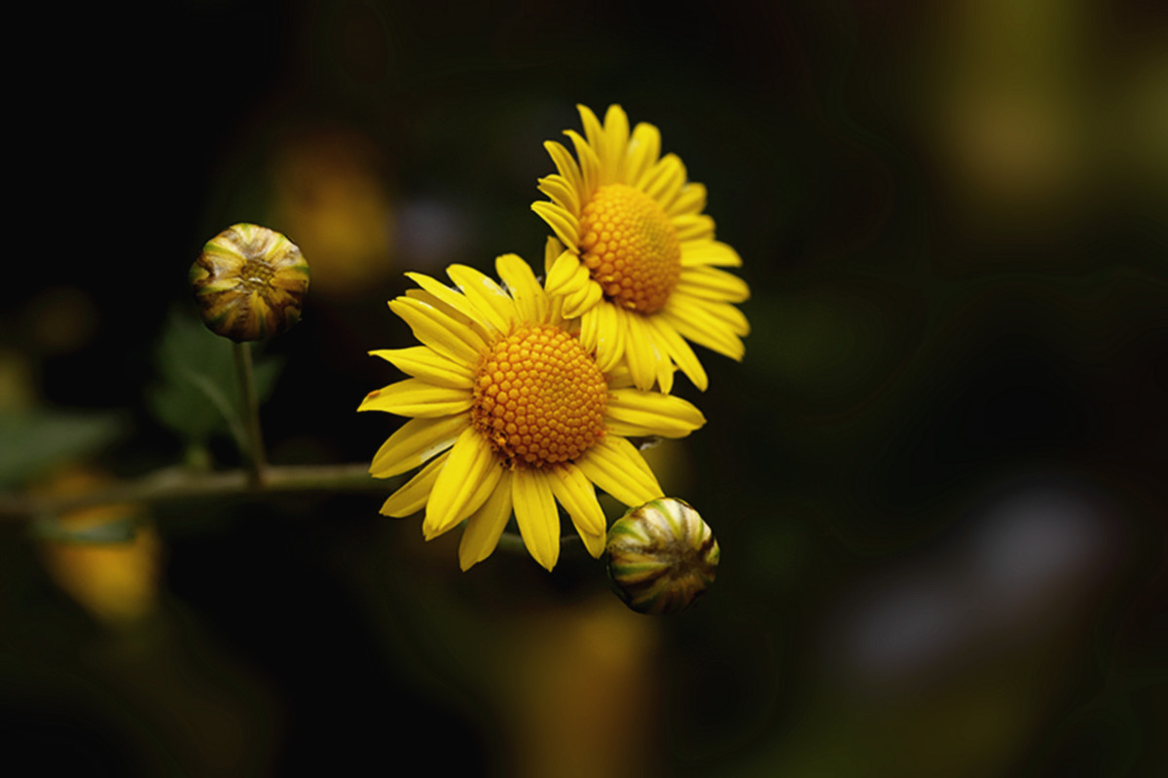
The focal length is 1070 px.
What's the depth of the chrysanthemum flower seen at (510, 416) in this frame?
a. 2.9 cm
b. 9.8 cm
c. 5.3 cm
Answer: b. 9.8 cm
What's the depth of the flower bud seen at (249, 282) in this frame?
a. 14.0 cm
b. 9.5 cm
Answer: b. 9.5 cm
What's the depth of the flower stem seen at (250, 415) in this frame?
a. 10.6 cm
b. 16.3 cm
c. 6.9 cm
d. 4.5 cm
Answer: a. 10.6 cm
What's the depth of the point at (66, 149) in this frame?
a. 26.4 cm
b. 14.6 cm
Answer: b. 14.6 cm
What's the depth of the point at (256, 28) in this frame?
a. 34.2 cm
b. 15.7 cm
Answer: b. 15.7 cm
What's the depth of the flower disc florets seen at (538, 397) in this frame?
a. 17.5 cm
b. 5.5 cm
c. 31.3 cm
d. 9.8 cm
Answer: d. 9.8 cm
